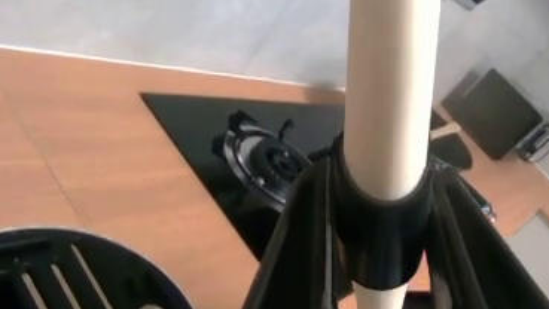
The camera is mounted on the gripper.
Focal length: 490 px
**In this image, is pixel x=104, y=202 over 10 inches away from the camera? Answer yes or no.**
yes

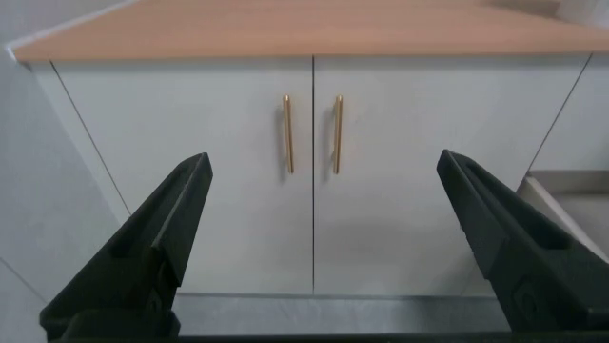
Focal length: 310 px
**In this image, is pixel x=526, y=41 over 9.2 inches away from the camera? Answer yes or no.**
yes

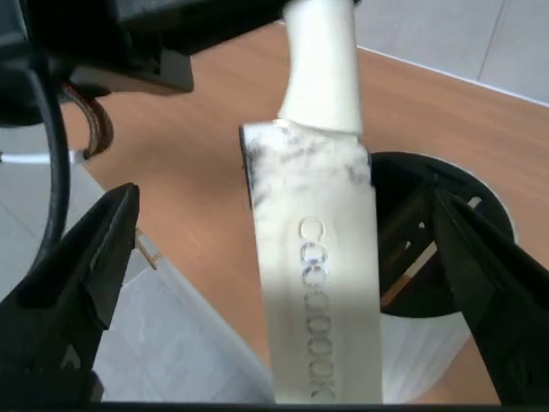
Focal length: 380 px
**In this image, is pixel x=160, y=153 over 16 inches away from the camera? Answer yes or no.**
yes

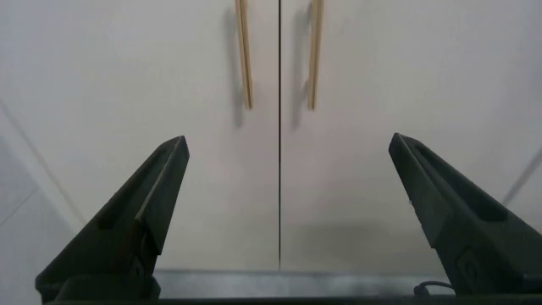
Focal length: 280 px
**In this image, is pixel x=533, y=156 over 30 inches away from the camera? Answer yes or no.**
no

